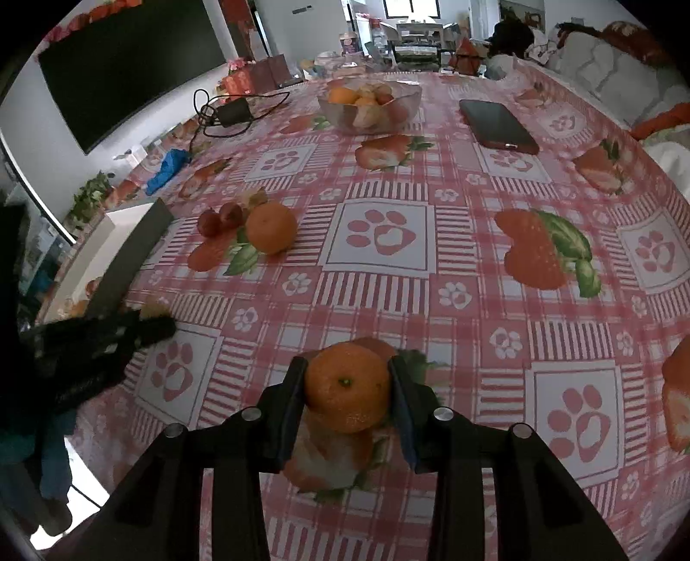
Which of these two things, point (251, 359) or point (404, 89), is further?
point (404, 89)

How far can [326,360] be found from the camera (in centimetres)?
10.3

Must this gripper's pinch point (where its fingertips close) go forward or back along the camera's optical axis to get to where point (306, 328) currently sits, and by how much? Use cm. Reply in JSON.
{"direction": "forward", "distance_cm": 2.0}

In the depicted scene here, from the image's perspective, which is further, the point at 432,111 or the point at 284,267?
the point at 432,111

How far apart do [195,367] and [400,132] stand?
0.308 metres

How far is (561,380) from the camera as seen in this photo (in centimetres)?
10.3

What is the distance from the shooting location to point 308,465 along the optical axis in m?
0.108

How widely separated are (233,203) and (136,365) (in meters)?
0.161

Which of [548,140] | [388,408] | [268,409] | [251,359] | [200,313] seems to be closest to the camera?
[268,409]

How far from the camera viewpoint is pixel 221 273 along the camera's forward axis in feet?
0.619

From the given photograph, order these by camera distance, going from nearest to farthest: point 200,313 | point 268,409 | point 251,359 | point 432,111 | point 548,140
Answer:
point 268,409 → point 251,359 → point 200,313 → point 548,140 → point 432,111

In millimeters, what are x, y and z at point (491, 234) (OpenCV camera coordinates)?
(100, -42, 162)

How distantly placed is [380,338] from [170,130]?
2.335m

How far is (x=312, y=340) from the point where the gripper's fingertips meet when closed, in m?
0.028

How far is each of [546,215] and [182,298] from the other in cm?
30.1

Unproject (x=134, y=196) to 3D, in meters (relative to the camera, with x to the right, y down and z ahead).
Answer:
(-0.407, -0.187, 0.362)

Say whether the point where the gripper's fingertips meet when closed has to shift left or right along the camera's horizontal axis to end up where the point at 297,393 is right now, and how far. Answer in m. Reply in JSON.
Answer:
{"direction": "left", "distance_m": 0.020}

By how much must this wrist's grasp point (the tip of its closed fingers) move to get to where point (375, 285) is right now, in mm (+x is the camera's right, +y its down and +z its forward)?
(15, -42, 28)

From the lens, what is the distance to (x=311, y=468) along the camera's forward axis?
10.7 cm

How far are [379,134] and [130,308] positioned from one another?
327mm

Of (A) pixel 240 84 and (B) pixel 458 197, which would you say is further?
(A) pixel 240 84

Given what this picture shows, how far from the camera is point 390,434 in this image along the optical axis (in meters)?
0.111

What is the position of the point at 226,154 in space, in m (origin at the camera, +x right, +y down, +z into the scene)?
(-0.183, -0.210, 0.330)

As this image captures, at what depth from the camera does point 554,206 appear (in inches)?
6.56

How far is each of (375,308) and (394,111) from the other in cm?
22.8

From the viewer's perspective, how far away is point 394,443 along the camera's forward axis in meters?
0.109

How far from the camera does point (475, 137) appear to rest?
0.787 ft
